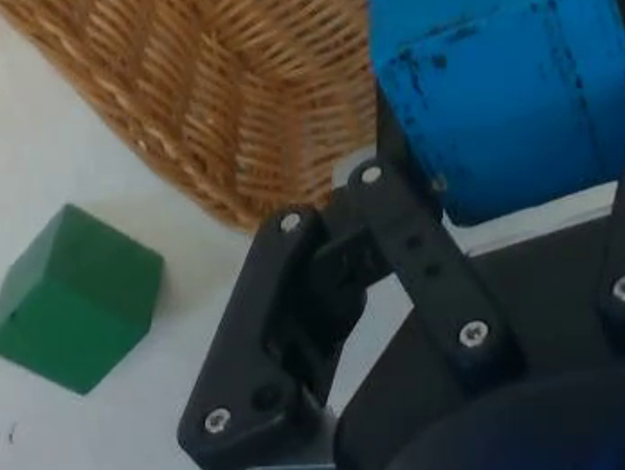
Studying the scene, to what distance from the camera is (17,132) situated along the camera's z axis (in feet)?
1.50

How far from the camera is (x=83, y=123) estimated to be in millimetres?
454

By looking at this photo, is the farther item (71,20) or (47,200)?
(47,200)

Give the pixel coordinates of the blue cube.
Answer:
(508, 62)

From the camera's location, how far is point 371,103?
413 millimetres

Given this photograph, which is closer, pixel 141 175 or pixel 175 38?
pixel 175 38

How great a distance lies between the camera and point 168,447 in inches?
22.69

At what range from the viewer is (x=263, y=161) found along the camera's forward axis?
414 millimetres

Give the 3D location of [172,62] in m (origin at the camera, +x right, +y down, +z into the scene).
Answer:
(-0.050, -0.062, 0.395)

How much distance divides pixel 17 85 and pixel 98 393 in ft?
0.57

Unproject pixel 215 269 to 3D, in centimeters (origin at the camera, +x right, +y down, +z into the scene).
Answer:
(-4.4, 1.6, 50.1)

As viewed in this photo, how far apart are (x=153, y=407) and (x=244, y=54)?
217mm

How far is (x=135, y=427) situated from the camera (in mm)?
567

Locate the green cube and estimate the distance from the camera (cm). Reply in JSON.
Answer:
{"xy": [76, 299], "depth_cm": 44.7}

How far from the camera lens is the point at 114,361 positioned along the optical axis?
1.536 ft

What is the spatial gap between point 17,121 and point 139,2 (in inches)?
3.82

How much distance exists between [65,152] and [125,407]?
0.15 metres

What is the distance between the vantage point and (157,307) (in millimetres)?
516
